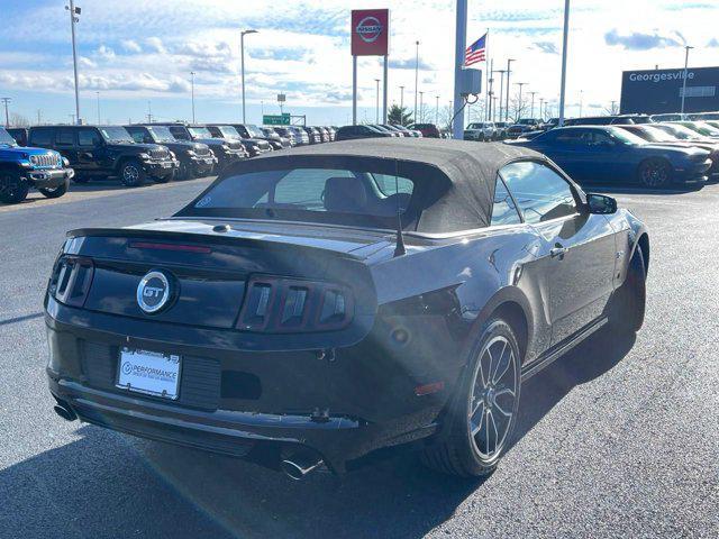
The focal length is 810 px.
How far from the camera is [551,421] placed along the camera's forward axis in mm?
4484

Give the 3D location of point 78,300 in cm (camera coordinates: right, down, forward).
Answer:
(-124, 14, 357)

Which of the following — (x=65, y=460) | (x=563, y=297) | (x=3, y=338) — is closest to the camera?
(x=65, y=460)

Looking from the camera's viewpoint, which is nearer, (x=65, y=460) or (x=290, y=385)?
(x=290, y=385)

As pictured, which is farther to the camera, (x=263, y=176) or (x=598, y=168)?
(x=598, y=168)

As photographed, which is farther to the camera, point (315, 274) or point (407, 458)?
point (407, 458)

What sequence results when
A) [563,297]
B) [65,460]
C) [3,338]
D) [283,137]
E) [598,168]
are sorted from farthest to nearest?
[283,137]
[598,168]
[3,338]
[563,297]
[65,460]

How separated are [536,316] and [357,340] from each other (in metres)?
1.51

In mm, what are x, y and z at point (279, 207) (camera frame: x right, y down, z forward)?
(-438, -340, 4414)

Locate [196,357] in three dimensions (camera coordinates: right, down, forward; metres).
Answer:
(-0.64, 0.35, 3.18)

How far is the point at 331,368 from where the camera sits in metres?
3.05

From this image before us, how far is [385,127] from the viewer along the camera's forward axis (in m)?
43.2

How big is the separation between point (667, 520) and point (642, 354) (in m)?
2.51

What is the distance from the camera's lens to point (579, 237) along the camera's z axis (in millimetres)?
4984

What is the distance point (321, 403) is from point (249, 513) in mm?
725

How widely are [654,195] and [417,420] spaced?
16287 millimetres

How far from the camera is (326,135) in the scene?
50844mm

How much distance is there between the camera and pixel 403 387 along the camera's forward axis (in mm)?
3211

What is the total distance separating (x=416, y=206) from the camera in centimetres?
393

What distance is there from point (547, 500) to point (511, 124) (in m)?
73.7

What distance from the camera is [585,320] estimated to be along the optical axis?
5.20 meters

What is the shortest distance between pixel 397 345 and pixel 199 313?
0.79 metres

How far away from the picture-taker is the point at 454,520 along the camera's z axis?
3377 millimetres
